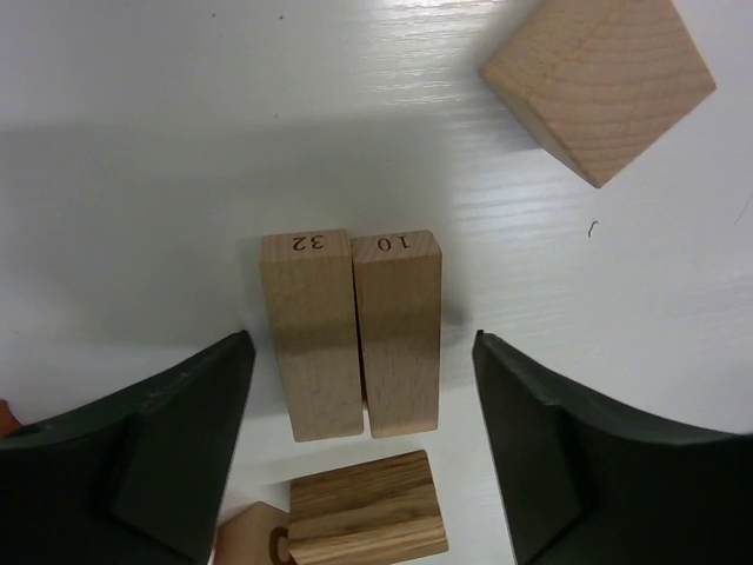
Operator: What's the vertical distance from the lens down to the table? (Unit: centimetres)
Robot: 11.9
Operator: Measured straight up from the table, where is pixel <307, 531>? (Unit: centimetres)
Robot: 2.3
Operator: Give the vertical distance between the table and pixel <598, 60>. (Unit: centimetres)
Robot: 2.9
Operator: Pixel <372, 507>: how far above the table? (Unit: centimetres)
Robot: 1.9
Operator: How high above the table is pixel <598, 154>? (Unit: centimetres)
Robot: 2.9
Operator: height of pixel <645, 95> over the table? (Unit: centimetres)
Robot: 2.9
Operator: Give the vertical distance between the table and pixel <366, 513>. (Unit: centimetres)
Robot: 2.1
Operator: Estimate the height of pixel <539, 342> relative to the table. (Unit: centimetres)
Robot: 0.0
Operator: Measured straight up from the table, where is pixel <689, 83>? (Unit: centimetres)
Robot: 2.9
